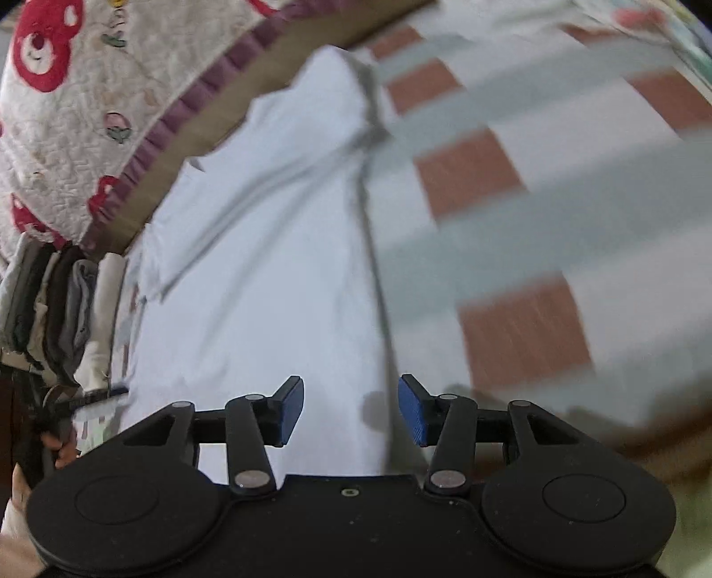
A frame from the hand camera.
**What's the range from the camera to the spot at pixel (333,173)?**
Approximately 29.2 centimeters.

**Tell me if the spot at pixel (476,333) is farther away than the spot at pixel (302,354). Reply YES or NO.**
NO.

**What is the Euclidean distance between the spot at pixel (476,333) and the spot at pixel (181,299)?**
Approximately 37.9 centimeters.

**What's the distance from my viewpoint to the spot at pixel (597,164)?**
Approximately 15.6 centimeters.

